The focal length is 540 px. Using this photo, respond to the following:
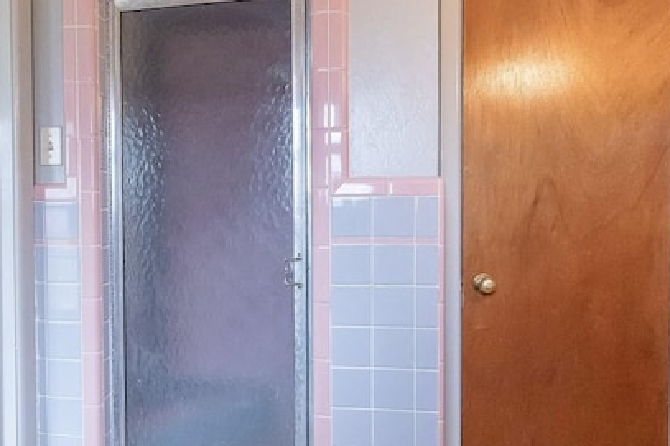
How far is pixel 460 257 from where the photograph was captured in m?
1.59

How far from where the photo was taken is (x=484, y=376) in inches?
62.4

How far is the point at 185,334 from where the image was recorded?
1.55 m

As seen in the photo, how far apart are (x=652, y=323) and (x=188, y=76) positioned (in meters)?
1.48

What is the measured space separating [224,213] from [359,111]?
1.57ft

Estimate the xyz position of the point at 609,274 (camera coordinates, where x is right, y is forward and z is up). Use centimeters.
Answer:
(76, 158, -14)

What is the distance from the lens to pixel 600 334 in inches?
62.2

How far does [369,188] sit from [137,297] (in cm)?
76

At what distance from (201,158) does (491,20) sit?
91cm

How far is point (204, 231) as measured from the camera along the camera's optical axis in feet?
5.06

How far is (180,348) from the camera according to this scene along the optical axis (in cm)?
156

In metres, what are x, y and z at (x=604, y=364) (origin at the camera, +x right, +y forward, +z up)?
(0.75, 1.58, -0.40)

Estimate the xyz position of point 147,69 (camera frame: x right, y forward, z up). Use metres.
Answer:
(-0.55, 1.55, 0.45)

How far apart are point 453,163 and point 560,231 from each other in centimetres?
35

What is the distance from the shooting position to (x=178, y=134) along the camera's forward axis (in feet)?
5.08

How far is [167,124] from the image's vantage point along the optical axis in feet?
5.09

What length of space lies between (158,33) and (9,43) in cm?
40

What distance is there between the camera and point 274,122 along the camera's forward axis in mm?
1521
